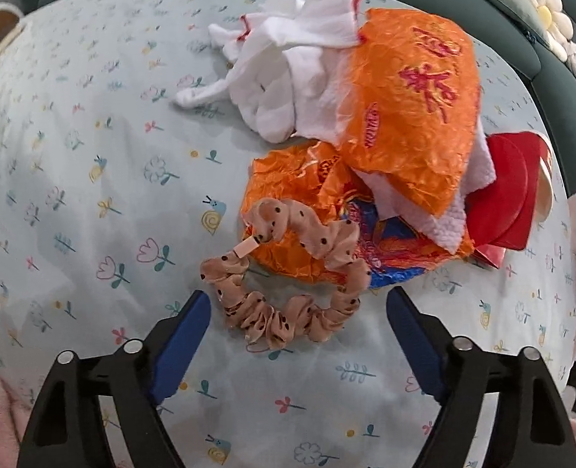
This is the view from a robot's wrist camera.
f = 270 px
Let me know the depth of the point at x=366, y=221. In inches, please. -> 5.7
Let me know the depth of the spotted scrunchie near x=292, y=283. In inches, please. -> 5.5
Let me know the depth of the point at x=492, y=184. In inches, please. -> 5.1
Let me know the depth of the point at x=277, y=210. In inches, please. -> 4.4
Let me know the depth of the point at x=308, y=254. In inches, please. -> 5.0
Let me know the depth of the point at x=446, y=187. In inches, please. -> 4.5
